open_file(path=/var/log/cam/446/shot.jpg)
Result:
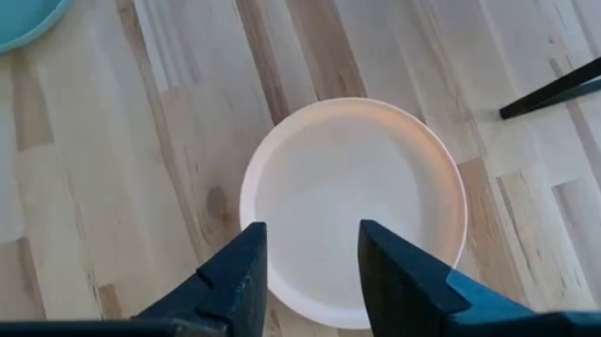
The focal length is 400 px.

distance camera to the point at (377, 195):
35 centimeters
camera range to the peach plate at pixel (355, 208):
34 centimeters
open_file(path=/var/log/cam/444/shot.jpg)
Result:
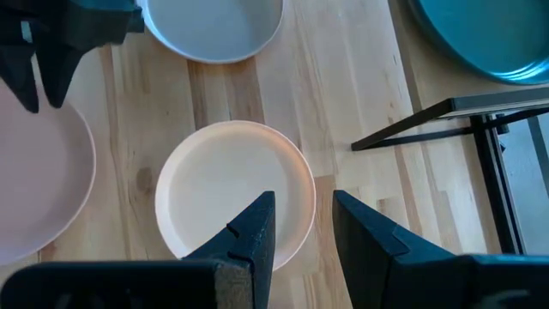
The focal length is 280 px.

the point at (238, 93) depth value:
36 centimeters
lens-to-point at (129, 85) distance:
34 centimeters
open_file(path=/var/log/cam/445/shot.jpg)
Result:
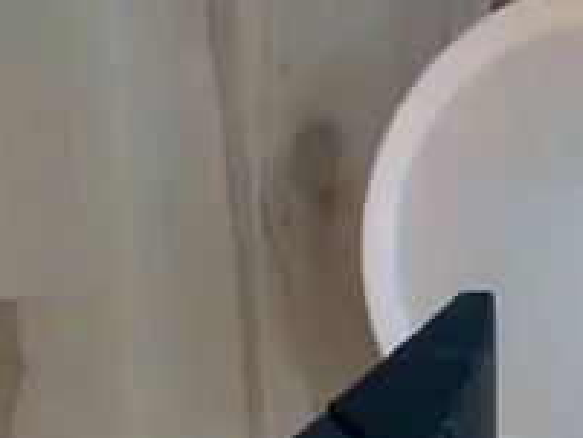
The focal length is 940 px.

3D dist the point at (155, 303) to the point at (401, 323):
8 centimeters
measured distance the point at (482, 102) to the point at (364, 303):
8 centimeters
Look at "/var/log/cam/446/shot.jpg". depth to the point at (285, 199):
34 centimeters
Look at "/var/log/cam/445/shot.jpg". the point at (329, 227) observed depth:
33 centimeters
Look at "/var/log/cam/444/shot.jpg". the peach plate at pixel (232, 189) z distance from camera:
34 centimeters
